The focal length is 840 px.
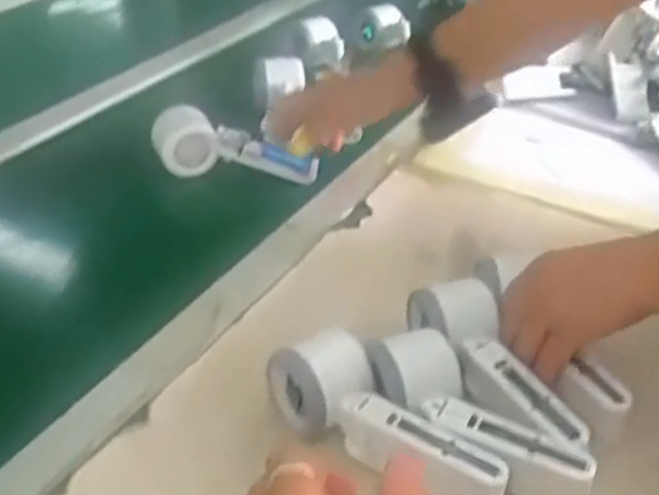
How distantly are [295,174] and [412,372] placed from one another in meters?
0.315

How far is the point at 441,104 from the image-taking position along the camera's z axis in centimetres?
77.3

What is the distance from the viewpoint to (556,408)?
526 millimetres

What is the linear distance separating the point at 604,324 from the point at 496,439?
10.0cm

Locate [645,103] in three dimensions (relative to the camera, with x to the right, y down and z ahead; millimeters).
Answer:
(353, -161, 929)

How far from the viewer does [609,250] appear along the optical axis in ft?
1.708

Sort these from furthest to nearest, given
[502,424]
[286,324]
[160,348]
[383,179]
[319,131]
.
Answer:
[319,131], [383,179], [286,324], [160,348], [502,424]

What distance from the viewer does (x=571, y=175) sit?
2.912 feet

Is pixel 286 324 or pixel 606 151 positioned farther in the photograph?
pixel 606 151

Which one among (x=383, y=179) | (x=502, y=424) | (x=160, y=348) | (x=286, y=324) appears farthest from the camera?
(x=383, y=179)

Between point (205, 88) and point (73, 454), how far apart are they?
0.663m

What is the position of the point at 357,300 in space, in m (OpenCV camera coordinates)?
(0.022, 0.043, 0.686)

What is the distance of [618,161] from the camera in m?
0.848

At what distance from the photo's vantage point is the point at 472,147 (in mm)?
899

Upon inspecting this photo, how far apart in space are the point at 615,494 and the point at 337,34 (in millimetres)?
693

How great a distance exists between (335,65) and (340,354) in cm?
58.6

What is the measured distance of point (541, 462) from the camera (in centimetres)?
49.5

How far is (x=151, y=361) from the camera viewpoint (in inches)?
23.06

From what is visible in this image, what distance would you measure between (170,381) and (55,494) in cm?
11.0

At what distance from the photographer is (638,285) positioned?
1.653 feet

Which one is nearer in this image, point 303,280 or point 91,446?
point 91,446

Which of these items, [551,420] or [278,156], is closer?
[551,420]

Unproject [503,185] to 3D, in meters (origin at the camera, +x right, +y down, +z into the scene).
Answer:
(0.171, -0.061, 0.822)
